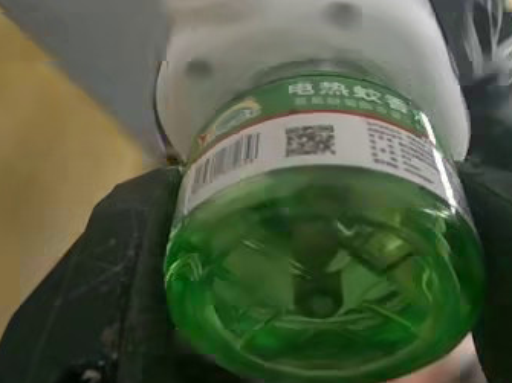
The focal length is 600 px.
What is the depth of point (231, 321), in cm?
7.8
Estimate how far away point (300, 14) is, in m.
0.09
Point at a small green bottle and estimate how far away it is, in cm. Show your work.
Pixel: (323, 255)
Edge pixels: (171, 230), (473, 230)
Apparent span = 473 - 171 = 302 px
True span ≈ 3.6 cm
Distance from the camera = focal length * true span / apparent span = 600 * 3.6 / 302 = 7.2 cm
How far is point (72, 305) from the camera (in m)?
0.06
